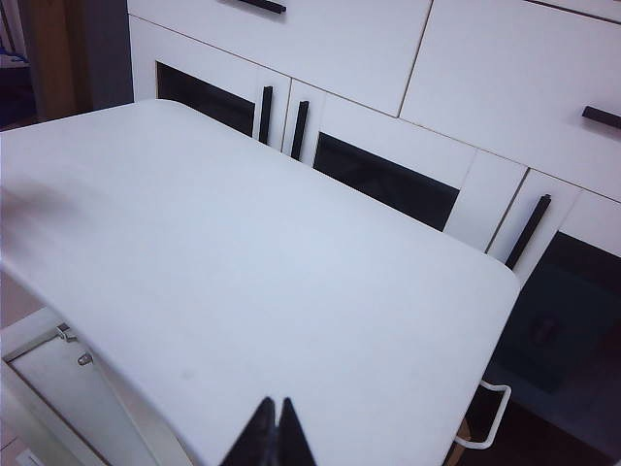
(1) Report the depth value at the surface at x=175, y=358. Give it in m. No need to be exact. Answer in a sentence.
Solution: The range from the camera to the surface at x=175, y=358 is 0.40 m.
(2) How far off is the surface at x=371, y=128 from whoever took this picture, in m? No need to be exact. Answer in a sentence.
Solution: The surface at x=371, y=128 sits 0.71 m from the camera.
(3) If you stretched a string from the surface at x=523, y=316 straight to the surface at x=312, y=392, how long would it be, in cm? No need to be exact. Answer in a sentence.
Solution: The vector from the surface at x=523, y=316 to the surface at x=312, y=392 has a length of 51 cm.
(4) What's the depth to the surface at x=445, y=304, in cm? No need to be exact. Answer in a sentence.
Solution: The z-distance from the camera to the surface at x=445, y=304 is 52 cm.
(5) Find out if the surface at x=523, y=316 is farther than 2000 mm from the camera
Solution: No
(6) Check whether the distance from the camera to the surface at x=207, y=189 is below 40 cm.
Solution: No
